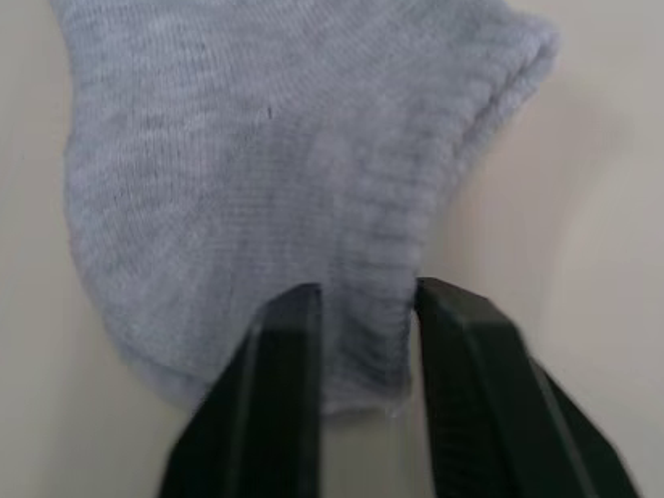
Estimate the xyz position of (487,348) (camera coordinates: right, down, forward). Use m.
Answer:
(0.018, 0.011, 0.072)

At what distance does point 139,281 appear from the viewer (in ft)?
0.378

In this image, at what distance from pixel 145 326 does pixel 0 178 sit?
2.33 inches

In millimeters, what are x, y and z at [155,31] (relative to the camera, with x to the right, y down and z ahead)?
(-38, -47, 135)

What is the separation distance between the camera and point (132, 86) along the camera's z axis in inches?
5.08

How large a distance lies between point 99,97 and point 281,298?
7.2 cm

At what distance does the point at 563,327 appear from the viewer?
0.332ft

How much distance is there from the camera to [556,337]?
0.101 meters

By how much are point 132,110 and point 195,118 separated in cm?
1.4

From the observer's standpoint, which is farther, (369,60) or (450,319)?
(369,60)

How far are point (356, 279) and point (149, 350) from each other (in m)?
0.041

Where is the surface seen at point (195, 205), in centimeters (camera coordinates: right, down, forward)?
(-2.6, -0.8, 11.8)

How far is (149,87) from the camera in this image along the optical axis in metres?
0.128

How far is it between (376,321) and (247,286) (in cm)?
2.7

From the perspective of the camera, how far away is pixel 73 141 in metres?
0.128

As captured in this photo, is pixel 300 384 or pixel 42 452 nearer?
pixel 300 384

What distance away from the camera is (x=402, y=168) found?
0.322 ft

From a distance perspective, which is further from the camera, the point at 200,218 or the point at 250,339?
the point at 200,218

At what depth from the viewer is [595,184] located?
105 mm

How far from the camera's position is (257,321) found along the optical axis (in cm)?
7.9

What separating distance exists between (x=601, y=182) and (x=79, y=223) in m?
0.096
